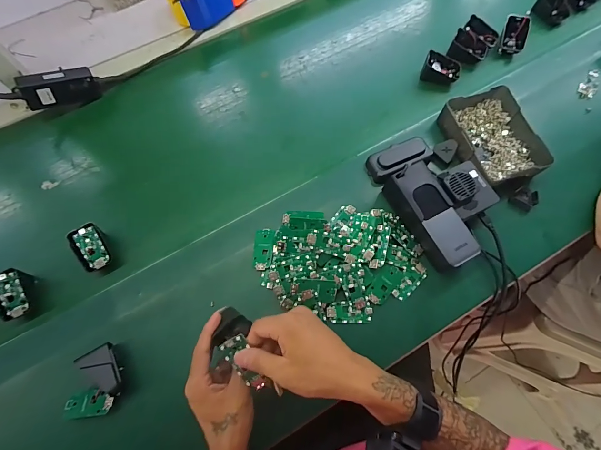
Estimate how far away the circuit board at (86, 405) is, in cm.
41.0
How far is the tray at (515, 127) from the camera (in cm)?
52.5
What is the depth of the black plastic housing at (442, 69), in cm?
59.4
